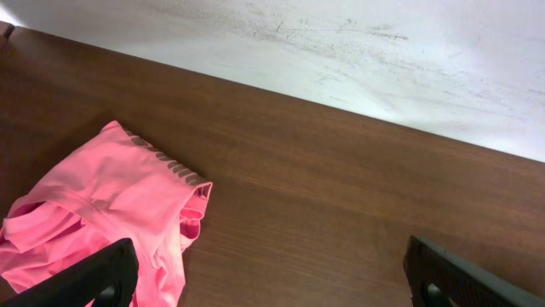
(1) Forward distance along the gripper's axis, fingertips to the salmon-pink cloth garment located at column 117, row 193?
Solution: About 19.5 cm along the axis.
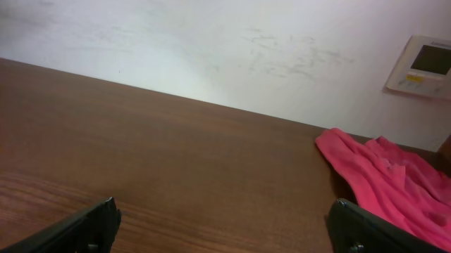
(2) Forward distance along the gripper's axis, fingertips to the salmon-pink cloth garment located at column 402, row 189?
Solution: About 22.4 cm along the axis.
